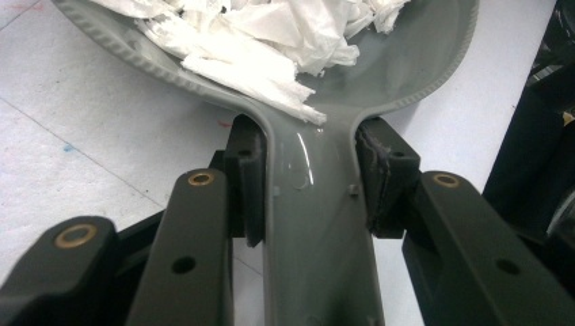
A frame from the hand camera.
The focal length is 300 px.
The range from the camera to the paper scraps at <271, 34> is 103 millimetres.
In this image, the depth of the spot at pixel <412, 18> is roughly 125 millimetres.
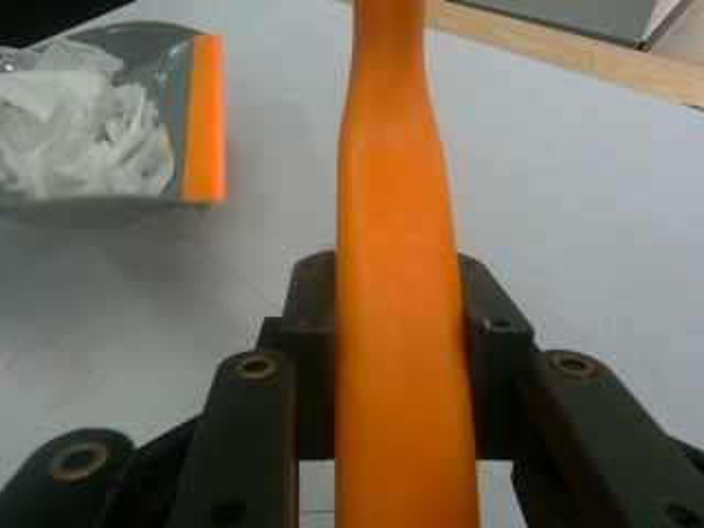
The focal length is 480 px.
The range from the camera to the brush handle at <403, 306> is 83 millimetres.
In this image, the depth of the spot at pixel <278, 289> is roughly 259 millimetres.
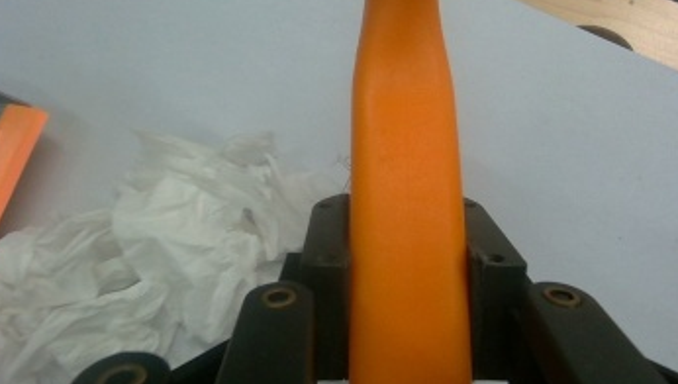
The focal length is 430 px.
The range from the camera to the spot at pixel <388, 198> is 86 millimetres.
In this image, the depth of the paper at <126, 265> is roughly 161 millimetres.
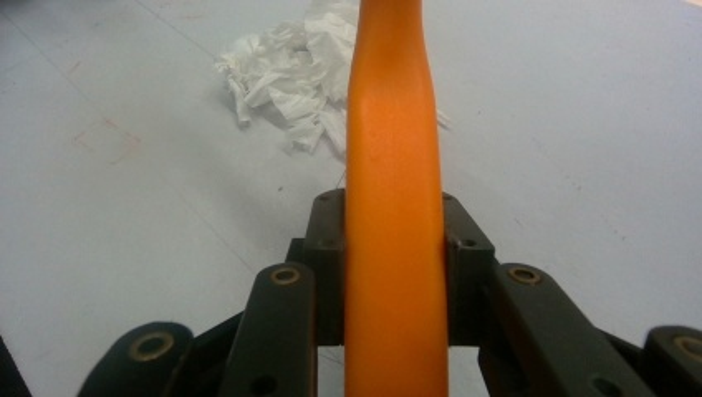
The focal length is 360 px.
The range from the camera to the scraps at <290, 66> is 235 millimetres.
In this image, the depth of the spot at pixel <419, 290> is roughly 77 millimetres.
